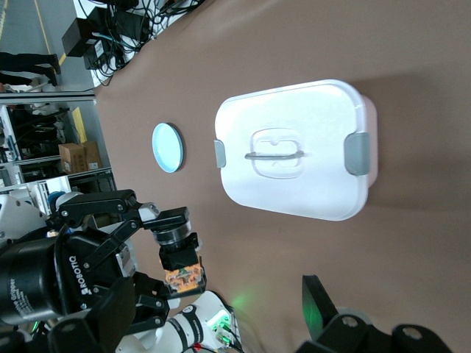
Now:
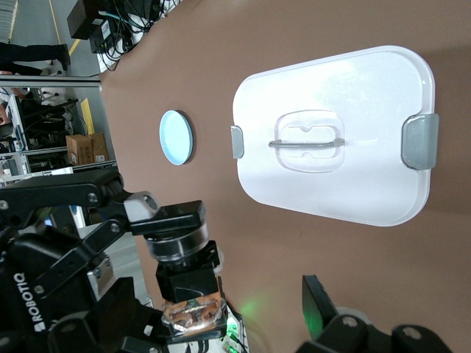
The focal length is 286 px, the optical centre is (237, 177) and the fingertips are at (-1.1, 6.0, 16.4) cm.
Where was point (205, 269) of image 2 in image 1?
[189, 249]
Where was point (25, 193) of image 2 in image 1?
[79, 205]
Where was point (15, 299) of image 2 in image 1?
[70, 273]
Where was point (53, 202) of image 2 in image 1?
[95, 211]
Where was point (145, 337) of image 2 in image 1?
[153, 295]
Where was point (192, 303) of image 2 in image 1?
[182, 271]
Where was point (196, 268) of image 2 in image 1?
[184, 249]
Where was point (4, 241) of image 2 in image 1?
[62, 235]
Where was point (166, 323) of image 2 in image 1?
[166, 284]
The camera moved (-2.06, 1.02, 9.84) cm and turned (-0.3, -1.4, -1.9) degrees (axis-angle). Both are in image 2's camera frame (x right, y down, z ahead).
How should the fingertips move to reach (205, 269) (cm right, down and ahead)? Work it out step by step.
Match in image 1: (189, 249)
Lens distortion: small
Without the rotation = (189, 249) rotated by (0.3, 1.4, 1.9) degrees = (194, 246)
Shift in y = 246 - 269 = -23 px
Pixels from centre = 246 - 177 = 69 px
Depth = (focal length · move down - pixels from centre · move ahead) / shift = (286 · 1.02 - 69 · 9.84) / (-23) = (291.72 - 678.96) / (-23) = -387.24 / (-23) = 16.8 cm
Right of the camera = (x - centre x) · depth / focal length = (205 - 237) · 16.8 / 286 = -1.9 cm
Down from the camera = (y - centre y) · depth / focal length = (269 - 177) · 16.8 / 286 = 5.4 cm
From the fingertips = (right, down, depth) - fingertips = (-1.9, 5.4, 16.8) - (-1.1, 6.0, 16.4) = (-0.8, -0.6, 0.4) cm
Is that point where the fingertips would close? yes
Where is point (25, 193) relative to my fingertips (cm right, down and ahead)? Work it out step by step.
Match in image 1: (79, 205)
Lens distortion: small
Without the rotation = (79, 205) rotated by (0.3, 1.4, 1.9) degrees = (87, 198)
Shift in x = 87 - 25 = 62 px
Pixels from centre = 87 - 237 = -150 px
Depth = (focal length · move right - pixels from centre · move ahead) / shift = (286 · (-2.06) - (-150) · 9.84) / 62 = (-589.16 - (-1476)) / 62 = 886.84 / 62 = 14.3 cm
Right of the camera = (x - centre x) · depth / focal length = (25 - 237) · 14.3 / 286 = -10.6 cm
Down from the camera = (y - centre y) · depth / focal length = (193 - 177) · 14.3 / 286 = 0.8 cm
From the fingertips = (right, down, depth) - fingertips = (-10.6, 0.8, 14.3) - (-1.1, 6.0, 16.4) = (-9.5, -5.2, -2.1) cm
Is that point where the fingertips would close? no
